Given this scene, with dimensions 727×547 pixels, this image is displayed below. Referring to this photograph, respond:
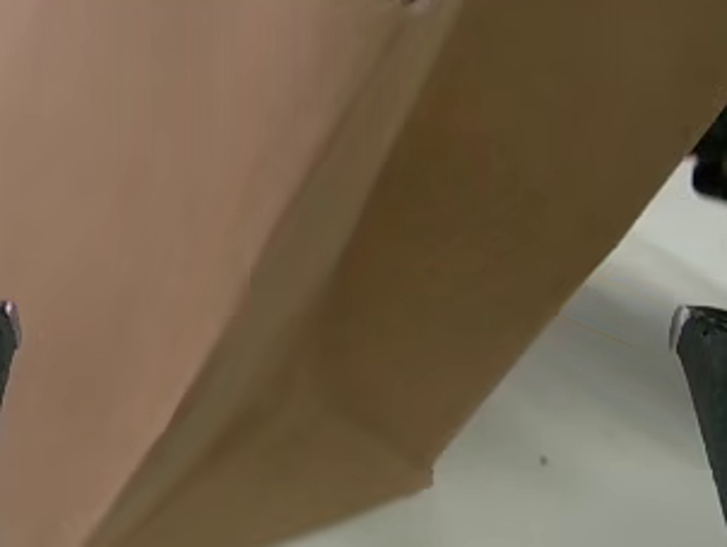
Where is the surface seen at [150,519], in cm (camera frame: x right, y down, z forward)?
(-3.9, 4.5, 17.0)

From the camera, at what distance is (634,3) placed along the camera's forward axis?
0.126 meters

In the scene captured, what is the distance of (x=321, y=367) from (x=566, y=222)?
0.049 m

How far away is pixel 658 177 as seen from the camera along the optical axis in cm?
17.1

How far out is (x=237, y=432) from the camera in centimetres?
16.4

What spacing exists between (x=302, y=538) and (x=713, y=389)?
13.5cm

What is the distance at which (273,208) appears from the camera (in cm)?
12.4

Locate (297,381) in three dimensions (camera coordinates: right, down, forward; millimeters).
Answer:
(-12, 19, 163)

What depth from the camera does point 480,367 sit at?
201mm

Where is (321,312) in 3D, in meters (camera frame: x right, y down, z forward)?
(-0.007, 0.006, 0.148)

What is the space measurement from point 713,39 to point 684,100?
12mm

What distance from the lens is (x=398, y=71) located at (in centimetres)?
11.4

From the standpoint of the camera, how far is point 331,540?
0.218 metres

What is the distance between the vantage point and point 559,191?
0.521ft

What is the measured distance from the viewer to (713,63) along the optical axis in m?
0.147
